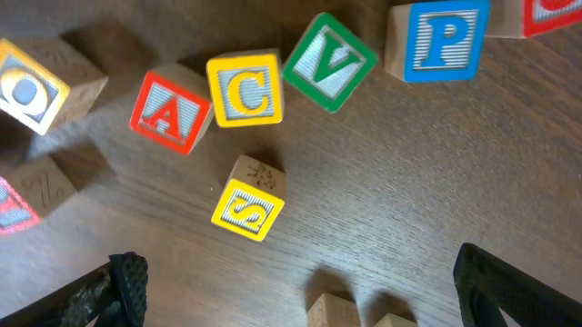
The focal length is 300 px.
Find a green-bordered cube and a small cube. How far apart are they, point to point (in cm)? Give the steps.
Green-bordered cube: pixel (332, 60), depth ≈ 12.2 cm
Small cube: pixel (53, 82), depth ≈ 12.7 cm
Gap across the image ≈ 12.1 cm
Depth gap = 12.7 - 12.2 = 0.5 cm
Distance = √(gap across the image² + depth gap²) = √(12.1² + 0.5²) = 12.1 cm
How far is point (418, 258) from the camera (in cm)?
20.8
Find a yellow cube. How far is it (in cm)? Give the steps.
Location: (243, 73)
Edge pixels: (242, 53), (248, 125)
Span in pixels = √((248 - 242)² + (125 - 53)²) = 72 px
Actual span ≈ 3.1 cm
Depth = focal length · actual span / span in pixels = 300 · 3.1 / 72 = 12.9 cm
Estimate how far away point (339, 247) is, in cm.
20.4
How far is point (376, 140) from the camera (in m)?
0.17
